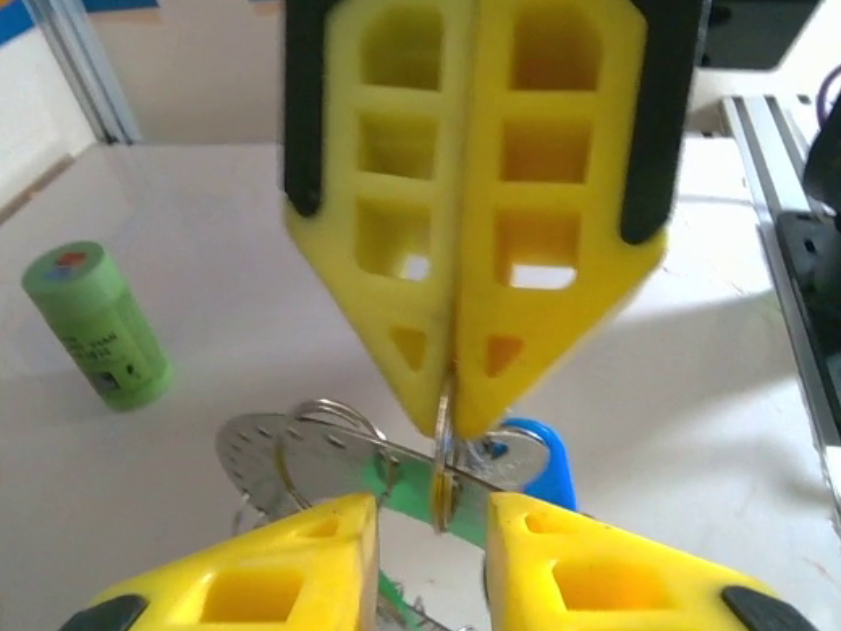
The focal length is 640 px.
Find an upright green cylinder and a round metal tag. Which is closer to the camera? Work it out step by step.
Upright green cylinder: at (99, 324), depth ~ 37.8 cm
Round metal tag: at (267, 455), depth ~ 11.2 cm
Compare the depths: 11.2 < 37.8
Closer: round metal tag
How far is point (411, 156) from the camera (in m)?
0.087
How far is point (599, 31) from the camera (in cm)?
7.3
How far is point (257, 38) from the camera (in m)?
0.709
